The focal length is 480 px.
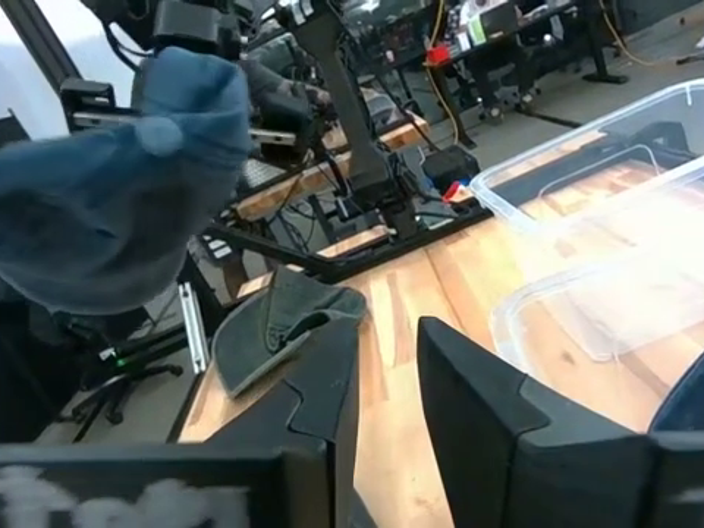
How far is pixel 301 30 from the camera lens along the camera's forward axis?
2.198 ft

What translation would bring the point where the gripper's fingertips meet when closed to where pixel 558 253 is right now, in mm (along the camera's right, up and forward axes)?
(143, 26, 245)

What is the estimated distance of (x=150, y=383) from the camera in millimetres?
3027

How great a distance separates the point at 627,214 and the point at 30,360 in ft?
11.720

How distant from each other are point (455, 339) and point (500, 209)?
0.342 m

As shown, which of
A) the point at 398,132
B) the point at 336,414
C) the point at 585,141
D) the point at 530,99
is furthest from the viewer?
the point at 530,99

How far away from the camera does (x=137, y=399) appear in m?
2.895

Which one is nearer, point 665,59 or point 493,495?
point 493,495

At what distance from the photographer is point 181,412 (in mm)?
656

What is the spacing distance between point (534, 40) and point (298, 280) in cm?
459.2

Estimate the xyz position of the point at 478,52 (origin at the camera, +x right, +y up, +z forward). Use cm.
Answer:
(117.4, 196.3, 439.7)

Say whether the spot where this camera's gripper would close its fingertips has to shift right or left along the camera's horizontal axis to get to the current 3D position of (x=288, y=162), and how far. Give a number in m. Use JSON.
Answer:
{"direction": "left", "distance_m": 0.067}

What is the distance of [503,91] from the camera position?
4509mm

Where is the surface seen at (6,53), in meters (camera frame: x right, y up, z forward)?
(-2.467, 1.503, 3.363)

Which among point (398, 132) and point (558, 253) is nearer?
point (558, 253)

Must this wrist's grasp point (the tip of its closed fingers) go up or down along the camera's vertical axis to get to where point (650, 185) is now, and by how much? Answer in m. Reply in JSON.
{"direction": "up", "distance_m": 0.073}

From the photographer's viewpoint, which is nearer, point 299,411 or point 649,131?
point 299,411

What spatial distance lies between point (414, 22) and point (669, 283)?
4.453 metres

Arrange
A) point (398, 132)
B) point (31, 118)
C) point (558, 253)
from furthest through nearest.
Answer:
point (31, 118), point (398, 132), point (558, 253)

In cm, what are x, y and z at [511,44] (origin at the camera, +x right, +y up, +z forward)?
(147.5, 203.2, 439.5)

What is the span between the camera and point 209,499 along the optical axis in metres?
0.036

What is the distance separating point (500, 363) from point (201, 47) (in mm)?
348

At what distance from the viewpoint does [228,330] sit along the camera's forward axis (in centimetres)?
69.8

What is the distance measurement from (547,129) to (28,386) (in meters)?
4.034

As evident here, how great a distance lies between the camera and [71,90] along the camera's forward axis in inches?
13.46

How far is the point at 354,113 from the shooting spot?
0.704m

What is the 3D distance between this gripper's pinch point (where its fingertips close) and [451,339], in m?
0.018
